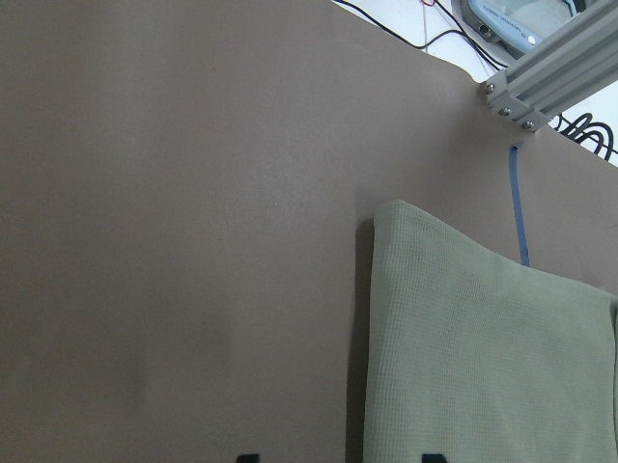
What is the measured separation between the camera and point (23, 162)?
203mm

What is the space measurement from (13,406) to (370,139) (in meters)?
0.258

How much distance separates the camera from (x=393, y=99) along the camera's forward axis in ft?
1.159

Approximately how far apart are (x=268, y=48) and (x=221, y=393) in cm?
22.1

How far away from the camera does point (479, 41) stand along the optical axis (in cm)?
67.8

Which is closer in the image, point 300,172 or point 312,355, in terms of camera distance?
point 312,355

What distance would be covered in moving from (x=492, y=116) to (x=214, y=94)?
0.271 metres

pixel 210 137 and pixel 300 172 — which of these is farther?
pixel 300 172

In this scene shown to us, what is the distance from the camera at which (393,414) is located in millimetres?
251

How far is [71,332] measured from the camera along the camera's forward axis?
7.44 inches

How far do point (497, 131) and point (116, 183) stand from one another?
33.6 cm

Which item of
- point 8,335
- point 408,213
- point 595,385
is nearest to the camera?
point 8,335

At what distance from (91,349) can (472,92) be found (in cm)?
37.6

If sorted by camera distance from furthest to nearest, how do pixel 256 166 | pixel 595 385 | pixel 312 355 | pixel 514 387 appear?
1. pixel 595 385
2. pixel 514 387
3. pixel 256 166
4. pixel 312 355

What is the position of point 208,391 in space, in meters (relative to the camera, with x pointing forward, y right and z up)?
(0.208, -0.047, -0.073)

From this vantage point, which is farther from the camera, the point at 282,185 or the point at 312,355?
the point at 282,185

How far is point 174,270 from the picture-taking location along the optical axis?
220 millimetres

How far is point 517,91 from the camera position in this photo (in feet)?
1.282

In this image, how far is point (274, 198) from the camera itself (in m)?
0.265

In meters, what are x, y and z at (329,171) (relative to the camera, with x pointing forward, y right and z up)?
(0.295, 0.013, 0.041)

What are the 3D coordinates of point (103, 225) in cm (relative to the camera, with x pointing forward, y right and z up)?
(21.0, -9.6, 0.4)

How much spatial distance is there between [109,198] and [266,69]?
13.9 cm

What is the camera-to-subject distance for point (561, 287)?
1.244 ft
